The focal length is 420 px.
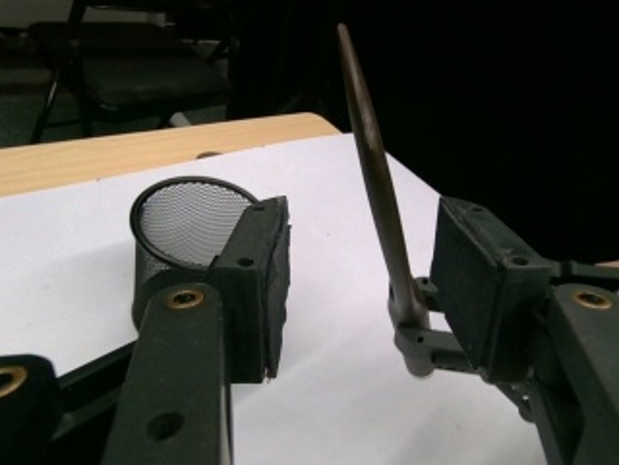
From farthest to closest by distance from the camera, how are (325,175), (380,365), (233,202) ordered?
(325,175), (380,365), (233,202)

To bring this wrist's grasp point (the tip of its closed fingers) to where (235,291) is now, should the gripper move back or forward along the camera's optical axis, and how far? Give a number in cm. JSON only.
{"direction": "back", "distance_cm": 3.7}

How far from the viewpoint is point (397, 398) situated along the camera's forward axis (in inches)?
13.19

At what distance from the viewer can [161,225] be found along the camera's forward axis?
303 millimetres

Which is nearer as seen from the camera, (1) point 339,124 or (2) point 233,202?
(2) point 233,202

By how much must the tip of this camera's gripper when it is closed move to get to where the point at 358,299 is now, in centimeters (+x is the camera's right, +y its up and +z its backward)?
(3.1, -5.8, -29.1)

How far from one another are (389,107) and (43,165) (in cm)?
115.8

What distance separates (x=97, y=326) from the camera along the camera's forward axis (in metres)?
0.310

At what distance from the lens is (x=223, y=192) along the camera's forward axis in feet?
1.017

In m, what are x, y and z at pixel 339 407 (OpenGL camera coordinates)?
(0.023, -0.132, -0.314)

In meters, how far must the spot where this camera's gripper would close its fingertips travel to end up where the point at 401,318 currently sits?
0.090

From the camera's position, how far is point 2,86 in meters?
1.554

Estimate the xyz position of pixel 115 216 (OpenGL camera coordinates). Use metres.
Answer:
(-0.177, 0.015, -0.392)

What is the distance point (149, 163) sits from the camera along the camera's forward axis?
491 millimetres

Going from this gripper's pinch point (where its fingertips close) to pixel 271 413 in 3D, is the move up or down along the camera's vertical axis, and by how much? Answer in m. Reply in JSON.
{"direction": "down", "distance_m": 0.121}

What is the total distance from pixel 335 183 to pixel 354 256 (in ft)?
0.429

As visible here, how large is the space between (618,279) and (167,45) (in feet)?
4.238

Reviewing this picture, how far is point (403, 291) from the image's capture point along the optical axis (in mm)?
176

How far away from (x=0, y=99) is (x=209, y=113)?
0.706m

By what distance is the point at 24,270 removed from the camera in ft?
1.069

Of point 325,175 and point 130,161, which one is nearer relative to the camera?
point 130,161

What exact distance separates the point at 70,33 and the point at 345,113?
897 mm

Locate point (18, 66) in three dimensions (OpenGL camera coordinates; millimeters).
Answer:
(-1124, 641, -1671)

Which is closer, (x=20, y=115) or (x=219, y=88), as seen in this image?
(x=219, y=88)

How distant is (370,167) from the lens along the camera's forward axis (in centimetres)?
14.0

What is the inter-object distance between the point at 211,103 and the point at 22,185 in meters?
0.815

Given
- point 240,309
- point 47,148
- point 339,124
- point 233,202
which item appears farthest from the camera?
point 339,124
